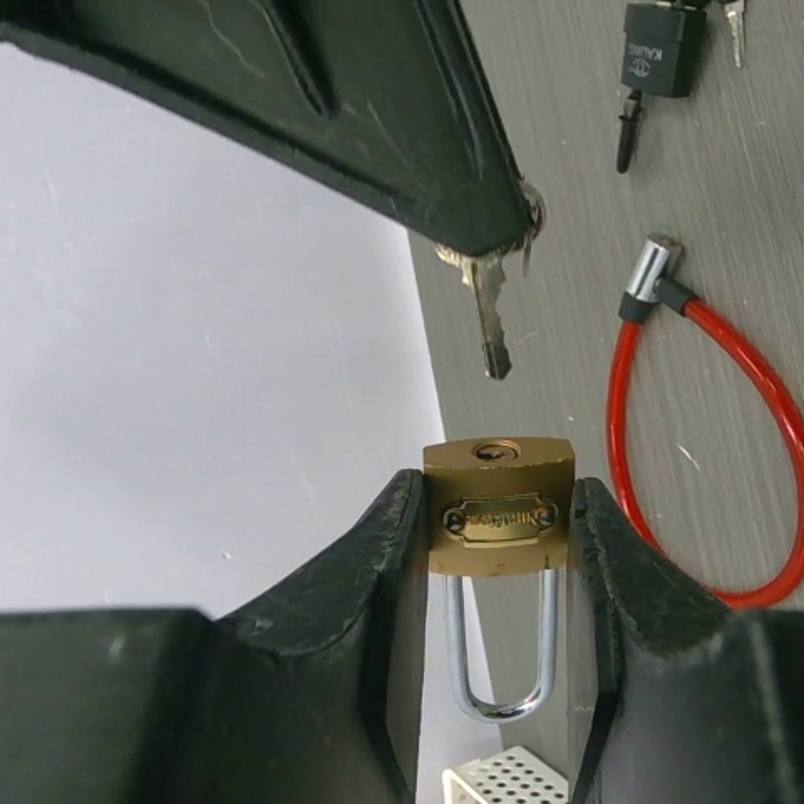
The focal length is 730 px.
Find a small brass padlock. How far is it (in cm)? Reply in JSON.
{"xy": [499, 481], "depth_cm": 13.7}
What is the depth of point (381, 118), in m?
0.114
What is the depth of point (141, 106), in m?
0.674
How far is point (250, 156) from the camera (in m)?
0.722
